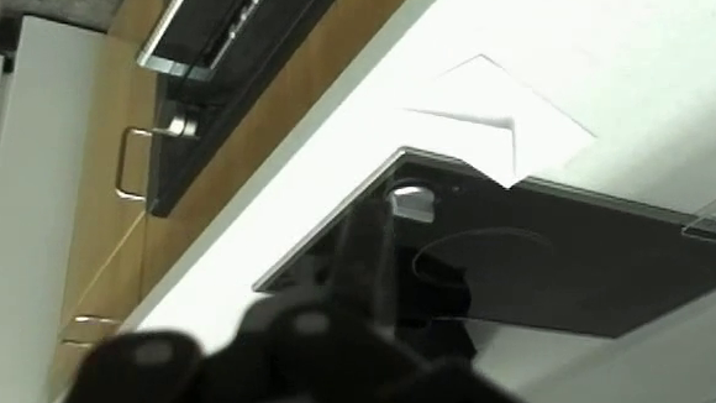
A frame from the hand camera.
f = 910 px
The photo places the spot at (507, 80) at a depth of 63.1 centimeters.
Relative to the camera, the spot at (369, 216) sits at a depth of 15.0 centimeters.
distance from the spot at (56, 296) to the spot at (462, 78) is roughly 103.4 centimeters
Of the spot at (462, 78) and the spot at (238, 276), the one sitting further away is the spot at (238, 276).
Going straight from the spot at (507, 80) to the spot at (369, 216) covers 50.1 centimeters.
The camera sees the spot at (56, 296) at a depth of 148.0 centimeters.
